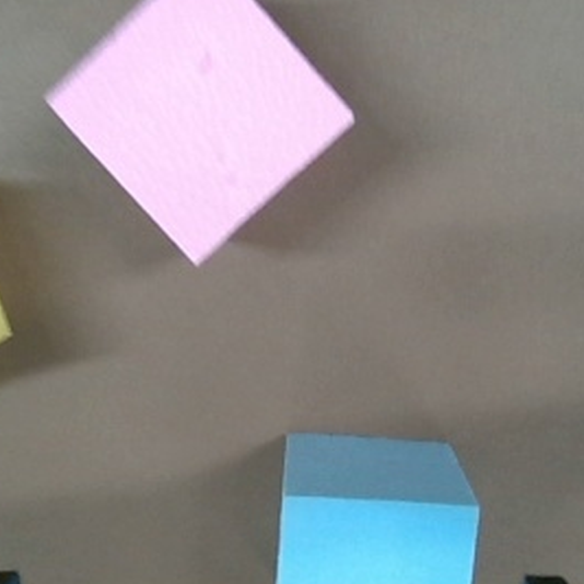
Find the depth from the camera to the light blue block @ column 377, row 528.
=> 254 mm
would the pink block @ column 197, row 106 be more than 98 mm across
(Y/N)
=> N
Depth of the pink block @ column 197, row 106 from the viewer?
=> 229 mm
